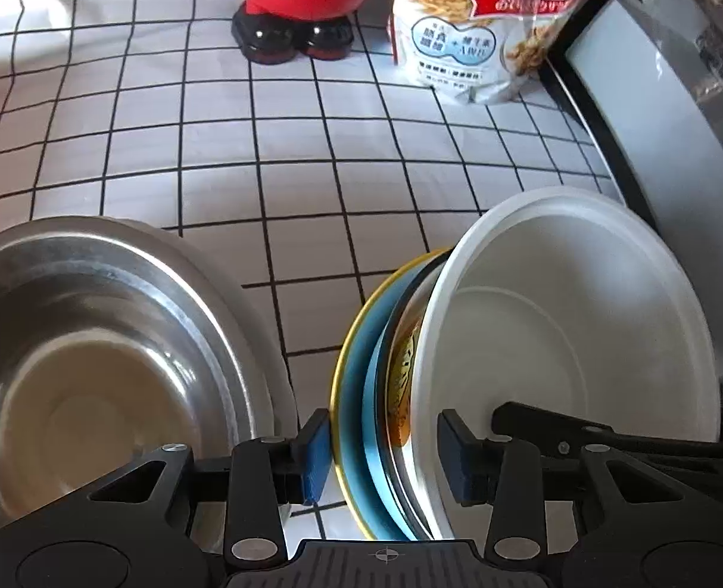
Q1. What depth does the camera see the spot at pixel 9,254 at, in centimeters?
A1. 14.9 centimeters

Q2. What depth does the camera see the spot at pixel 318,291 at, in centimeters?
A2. 24.2 centimeters

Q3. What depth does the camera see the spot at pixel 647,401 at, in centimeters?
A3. 15.5 centimeters

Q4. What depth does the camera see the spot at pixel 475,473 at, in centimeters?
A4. 9.7 centimeters

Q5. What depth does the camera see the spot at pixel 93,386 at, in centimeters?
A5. 18.5 centimeters

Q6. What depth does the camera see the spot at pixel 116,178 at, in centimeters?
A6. 23.2 centimeters

